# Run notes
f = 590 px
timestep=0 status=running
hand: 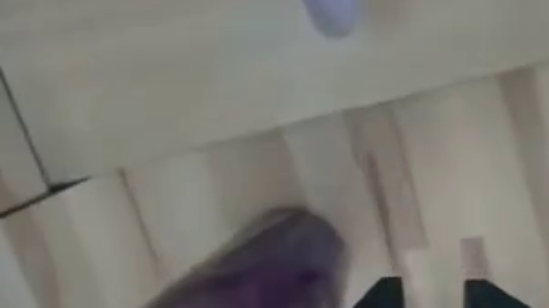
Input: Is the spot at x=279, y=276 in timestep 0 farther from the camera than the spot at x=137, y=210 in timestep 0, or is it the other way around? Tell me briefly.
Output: the spot at x=137, y=210 in timestep 0
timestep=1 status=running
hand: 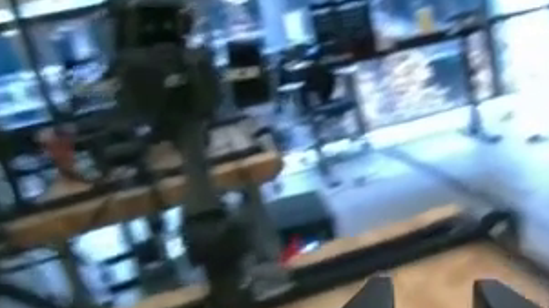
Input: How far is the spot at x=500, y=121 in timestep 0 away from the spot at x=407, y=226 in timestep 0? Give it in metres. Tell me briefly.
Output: Roughly 0.073 meters.
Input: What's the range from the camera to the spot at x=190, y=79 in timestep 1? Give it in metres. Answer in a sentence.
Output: It's about 0.582 meters away.
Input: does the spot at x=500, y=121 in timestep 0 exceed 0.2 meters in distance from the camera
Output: Yes.
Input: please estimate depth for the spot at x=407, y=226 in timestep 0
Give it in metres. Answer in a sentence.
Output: I'd estimate 0.308 meters.
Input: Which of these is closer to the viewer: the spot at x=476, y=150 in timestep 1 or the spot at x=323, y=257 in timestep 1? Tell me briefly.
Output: Going with the spot at x=323, y=257 in timestep 1.
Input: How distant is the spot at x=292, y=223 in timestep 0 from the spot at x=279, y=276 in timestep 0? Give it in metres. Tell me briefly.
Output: 0.071 meters
